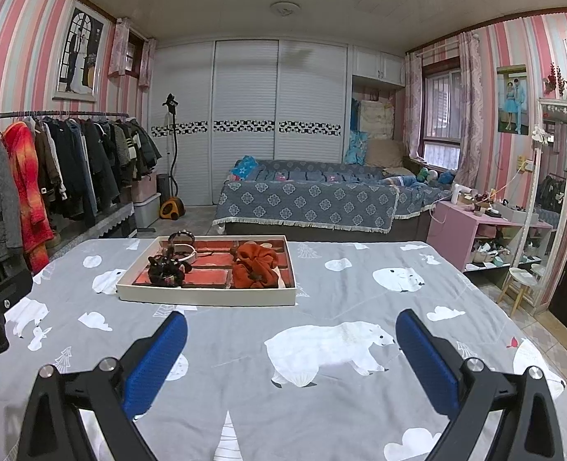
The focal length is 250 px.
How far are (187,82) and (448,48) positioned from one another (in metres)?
3.601

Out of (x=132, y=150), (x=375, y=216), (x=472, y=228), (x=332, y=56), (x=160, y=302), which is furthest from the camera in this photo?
(x=332, y=56)

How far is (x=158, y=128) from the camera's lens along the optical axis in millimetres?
3269

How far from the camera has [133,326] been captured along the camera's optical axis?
339mm

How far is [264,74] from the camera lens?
314.9 centimetres

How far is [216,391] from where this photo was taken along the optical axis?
247 mm

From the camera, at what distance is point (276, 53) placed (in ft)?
9.982

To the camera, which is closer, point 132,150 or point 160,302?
point 160,302

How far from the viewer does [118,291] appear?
0.389 m

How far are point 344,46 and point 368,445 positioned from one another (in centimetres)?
421.8

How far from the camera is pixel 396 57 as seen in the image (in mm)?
3060

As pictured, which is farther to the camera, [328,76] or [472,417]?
[328,76]

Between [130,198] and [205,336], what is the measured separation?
2.874m

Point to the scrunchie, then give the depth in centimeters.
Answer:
(259,271), 40.5 centimeters

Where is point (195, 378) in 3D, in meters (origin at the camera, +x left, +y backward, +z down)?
(0.110, -0.263, 0.182)

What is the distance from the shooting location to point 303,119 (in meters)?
3.434

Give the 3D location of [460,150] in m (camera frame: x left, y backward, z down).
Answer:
(-1.847, -2.097, -0.850)

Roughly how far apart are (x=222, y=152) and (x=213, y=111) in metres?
0.637
